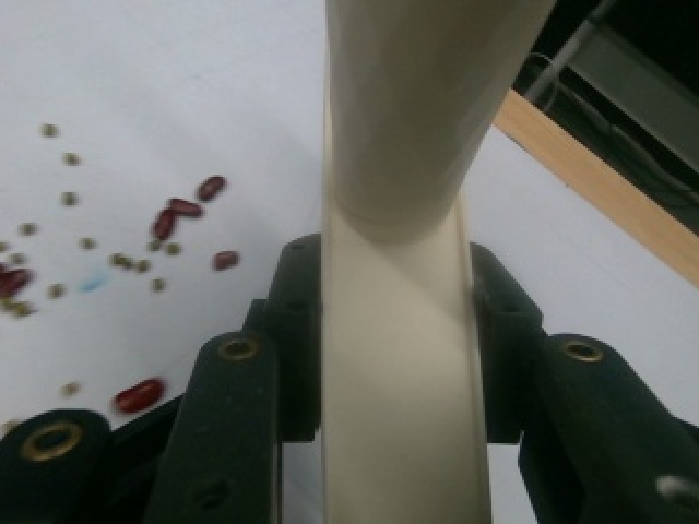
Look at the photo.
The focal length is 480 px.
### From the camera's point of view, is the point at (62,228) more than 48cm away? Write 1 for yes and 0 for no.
0

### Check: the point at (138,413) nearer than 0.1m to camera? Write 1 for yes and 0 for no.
0

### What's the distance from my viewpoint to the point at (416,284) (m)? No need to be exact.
0.09m.

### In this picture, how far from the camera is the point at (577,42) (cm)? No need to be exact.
138cm.

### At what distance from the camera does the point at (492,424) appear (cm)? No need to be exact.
8cm.

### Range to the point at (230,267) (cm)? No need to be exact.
21cm.

